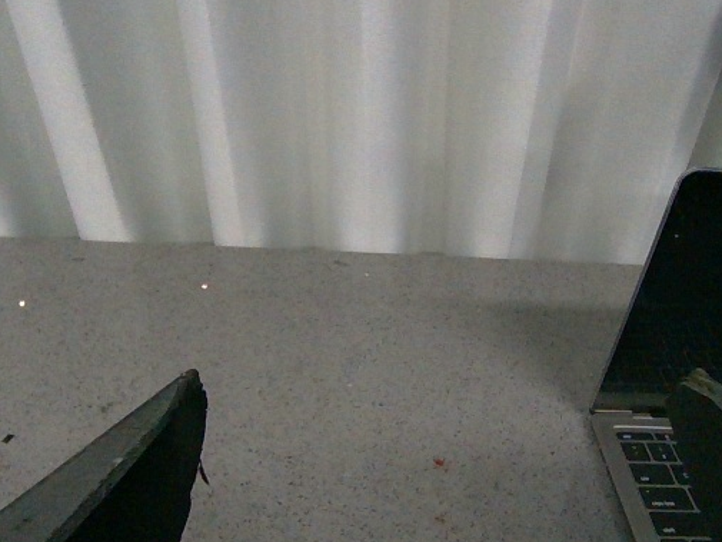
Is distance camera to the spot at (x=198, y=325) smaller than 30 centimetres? no
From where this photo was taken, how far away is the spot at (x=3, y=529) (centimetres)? 6.5
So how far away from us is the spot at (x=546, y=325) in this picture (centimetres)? 52.8
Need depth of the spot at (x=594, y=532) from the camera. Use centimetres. 34.4
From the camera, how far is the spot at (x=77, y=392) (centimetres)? 44.9
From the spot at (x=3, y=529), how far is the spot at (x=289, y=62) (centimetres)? 53.8
